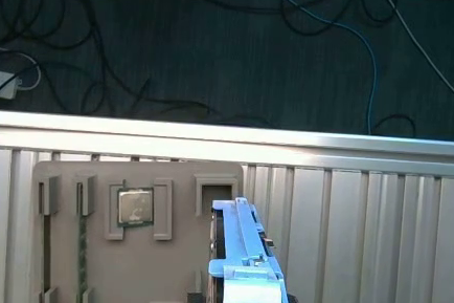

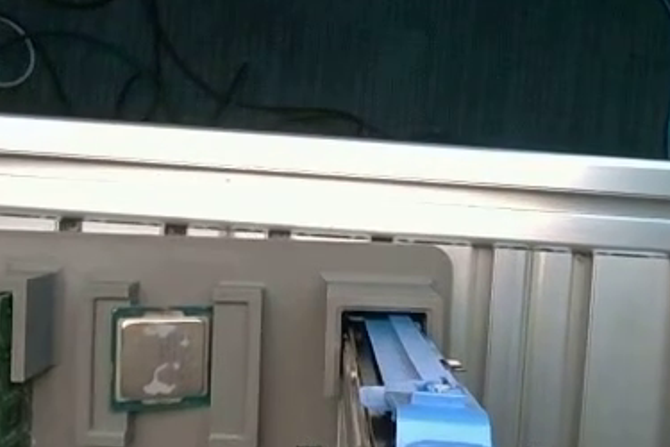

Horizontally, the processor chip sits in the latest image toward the left.
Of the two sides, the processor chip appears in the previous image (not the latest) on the left.
